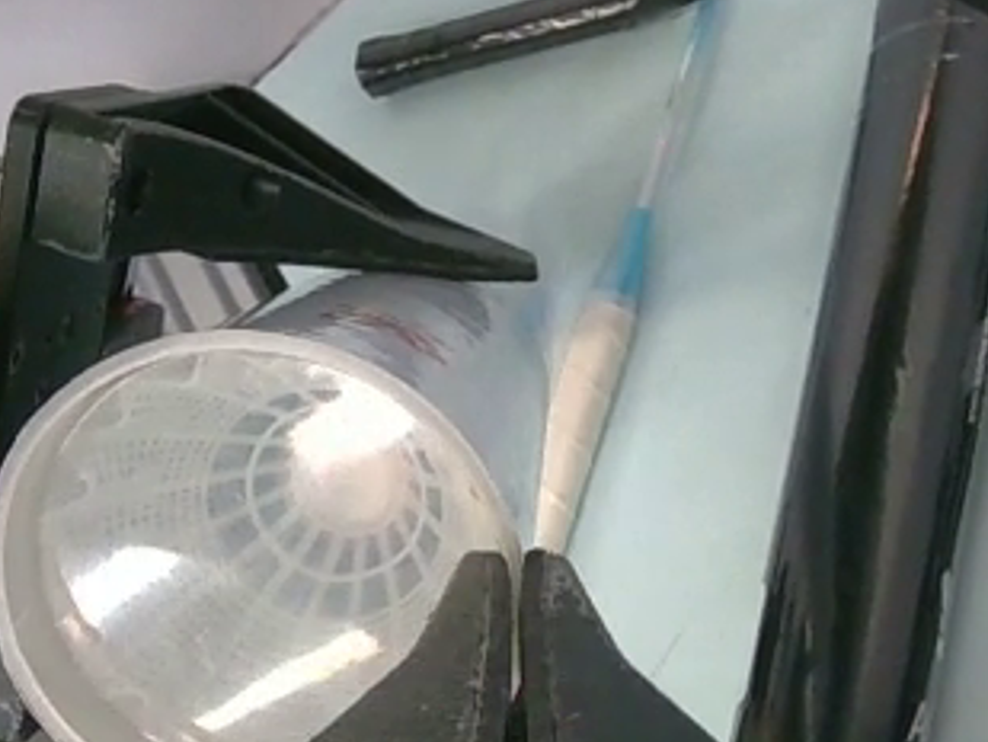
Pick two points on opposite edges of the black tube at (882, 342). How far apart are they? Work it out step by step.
Actual span ≈ 6.1 cm
Edge pixels: (818, 330), (987, 363)
Span in the image = √((987 - 818)² + (363 - 330)²) = 172 px
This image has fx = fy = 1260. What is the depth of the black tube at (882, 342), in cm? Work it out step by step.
Depth = focal length · actual span / span in the image = 1260 · 6.1 / 172 = 44.7 cm
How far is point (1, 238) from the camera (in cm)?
19.1
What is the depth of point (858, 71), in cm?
54.1
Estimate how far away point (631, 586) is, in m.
0.53
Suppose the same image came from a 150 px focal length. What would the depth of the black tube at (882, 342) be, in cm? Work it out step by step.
Depth = focal length · actual span / span in the image = 150 · 6.1 / 172 = 5.3 cm
